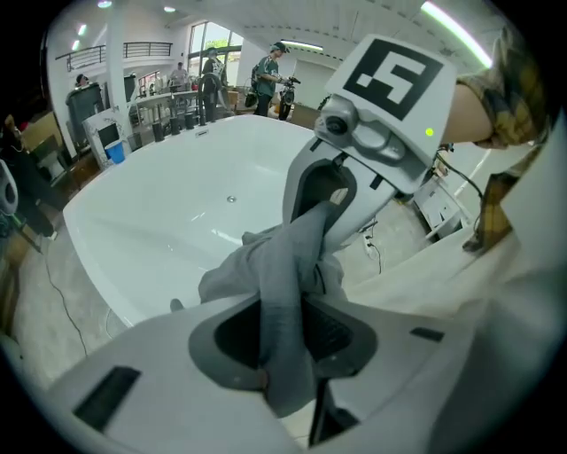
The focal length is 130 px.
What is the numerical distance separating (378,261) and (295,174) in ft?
4.220

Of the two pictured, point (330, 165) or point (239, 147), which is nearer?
point (330, 165)

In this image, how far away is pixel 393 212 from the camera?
5.579 ft

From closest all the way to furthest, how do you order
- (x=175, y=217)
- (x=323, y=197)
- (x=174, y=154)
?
(x=323, y=197)
(x=174, y=154)
(x=175, y=217)

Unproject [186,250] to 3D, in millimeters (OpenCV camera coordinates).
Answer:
(-473, 116, 576)

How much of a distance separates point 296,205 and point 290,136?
1231mm

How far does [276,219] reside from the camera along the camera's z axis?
2.775 feet

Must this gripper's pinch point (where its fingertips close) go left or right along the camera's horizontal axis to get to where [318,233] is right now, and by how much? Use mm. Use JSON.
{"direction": "right", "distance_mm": 23}

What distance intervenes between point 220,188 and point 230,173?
0.178 meters

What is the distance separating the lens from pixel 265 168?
48.09 inches

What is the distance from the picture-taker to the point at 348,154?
102 mm

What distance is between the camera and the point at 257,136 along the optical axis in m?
1.108

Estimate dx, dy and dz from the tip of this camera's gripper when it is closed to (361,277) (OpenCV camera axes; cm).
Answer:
(60.0, 33.3, 80.1)

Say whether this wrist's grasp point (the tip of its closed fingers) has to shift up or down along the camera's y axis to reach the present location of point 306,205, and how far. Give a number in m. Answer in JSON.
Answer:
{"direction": "up", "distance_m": 0.077}

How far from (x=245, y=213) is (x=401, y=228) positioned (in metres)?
1.964

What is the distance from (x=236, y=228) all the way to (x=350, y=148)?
2.395 feet

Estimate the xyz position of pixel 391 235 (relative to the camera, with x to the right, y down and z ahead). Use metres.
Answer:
(1.267, 0.096, 1.305)

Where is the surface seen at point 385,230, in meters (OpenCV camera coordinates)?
(1.212, 0.045, 1.338)

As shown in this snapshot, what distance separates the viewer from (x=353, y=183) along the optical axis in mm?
101

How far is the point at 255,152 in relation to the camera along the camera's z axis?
1.176 meters

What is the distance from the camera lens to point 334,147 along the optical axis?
109 millimetres

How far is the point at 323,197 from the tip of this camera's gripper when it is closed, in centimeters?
11.1

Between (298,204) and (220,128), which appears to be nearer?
(298,204)

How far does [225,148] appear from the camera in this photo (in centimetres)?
84.0

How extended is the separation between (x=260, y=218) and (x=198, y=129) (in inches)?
25.07

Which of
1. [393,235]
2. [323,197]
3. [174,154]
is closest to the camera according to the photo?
[323,197]

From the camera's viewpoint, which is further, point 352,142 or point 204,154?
point 204,154
